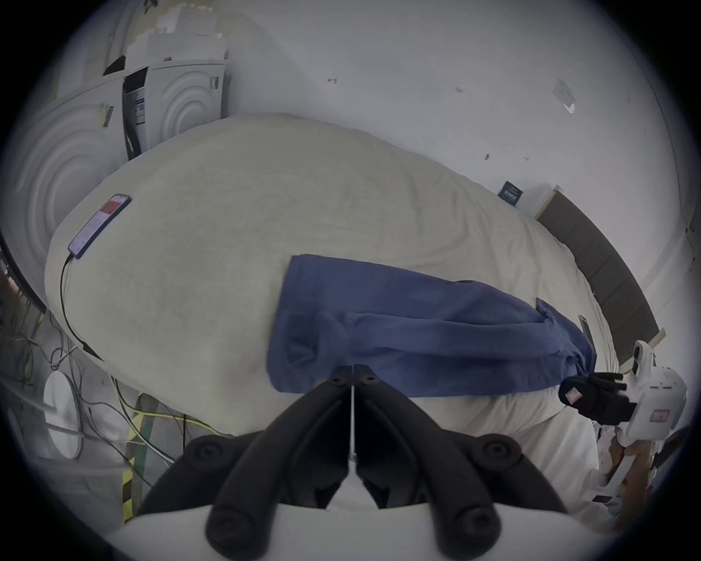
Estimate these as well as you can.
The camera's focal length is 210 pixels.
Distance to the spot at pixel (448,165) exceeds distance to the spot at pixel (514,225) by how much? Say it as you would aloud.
Thirty-eight centimetres.

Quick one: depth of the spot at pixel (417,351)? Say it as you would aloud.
Nineteen centimetres.

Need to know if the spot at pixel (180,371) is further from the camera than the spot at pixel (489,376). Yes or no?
No.

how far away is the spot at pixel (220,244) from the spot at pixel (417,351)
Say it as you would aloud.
Twenty-six centimetres.

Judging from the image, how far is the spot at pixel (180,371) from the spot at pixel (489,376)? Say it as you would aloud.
Thirty-three centimetres.

